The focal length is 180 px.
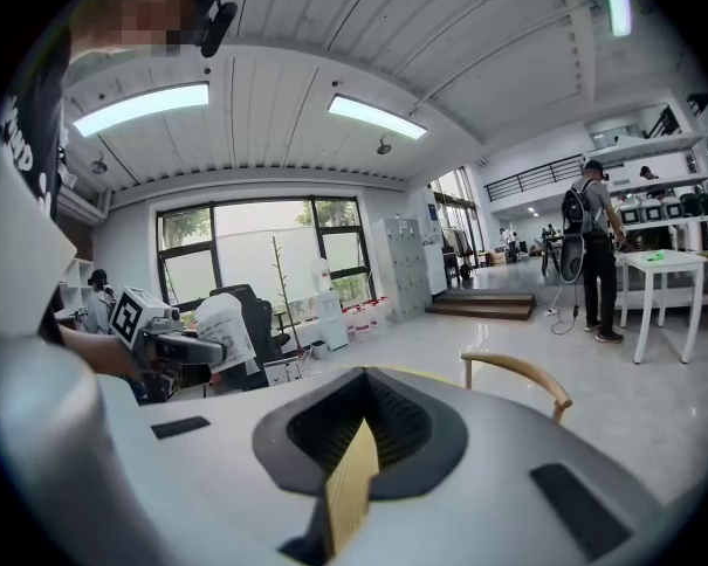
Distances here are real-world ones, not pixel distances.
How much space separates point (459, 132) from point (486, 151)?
2.653ft

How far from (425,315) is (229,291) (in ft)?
10.140

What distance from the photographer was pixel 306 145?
83.38 inches

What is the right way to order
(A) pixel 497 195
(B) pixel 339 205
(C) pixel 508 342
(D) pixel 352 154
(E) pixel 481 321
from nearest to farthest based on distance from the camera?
1. (C) pixel 508 342
2. (E) pixel 481 321
3. (D) pixel 352 154
4. (B) pixel 339 205
5. (A) pixel 497 195

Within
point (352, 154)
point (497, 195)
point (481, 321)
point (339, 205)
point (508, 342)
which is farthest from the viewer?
point (497, 195)

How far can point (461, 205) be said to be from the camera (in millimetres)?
5317

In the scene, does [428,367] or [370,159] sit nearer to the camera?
[428,367]

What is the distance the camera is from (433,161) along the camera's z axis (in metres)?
2.936

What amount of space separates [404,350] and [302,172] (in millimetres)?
3156

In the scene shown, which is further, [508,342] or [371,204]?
[371,204]

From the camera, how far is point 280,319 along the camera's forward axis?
2299 millimetres

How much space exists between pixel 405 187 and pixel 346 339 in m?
3.580

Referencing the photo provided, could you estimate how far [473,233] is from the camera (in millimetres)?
5582

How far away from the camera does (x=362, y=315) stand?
2682mm

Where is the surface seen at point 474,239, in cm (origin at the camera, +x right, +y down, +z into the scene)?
(443.0, -163.0, 560.4)

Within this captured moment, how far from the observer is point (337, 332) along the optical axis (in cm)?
258.1

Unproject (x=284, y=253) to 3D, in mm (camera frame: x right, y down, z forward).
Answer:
(-1197, -515, 2945)

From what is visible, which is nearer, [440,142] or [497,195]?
[440,142]

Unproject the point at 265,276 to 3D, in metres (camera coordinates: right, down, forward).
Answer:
(-1.464, -0.105, 2.757)

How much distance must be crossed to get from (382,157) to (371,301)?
2.608 m

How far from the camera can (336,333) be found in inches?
101.21

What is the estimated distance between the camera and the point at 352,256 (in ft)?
11.749

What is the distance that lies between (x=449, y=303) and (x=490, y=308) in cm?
83.4
